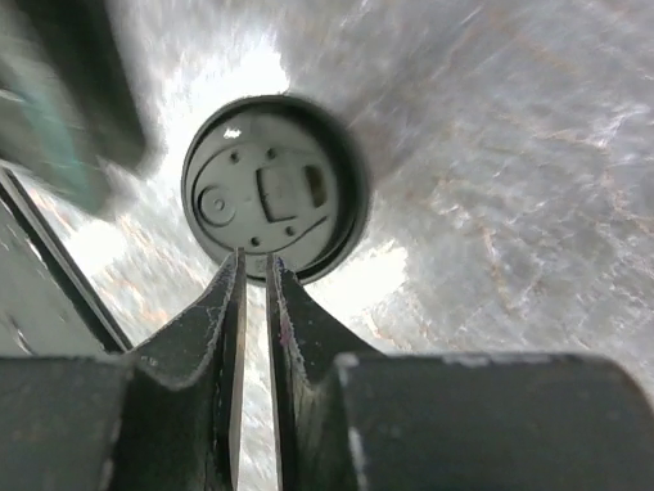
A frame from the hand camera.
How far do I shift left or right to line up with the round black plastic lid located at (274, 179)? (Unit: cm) 0.7 right
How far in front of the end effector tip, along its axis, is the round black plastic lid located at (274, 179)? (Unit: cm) 6.3
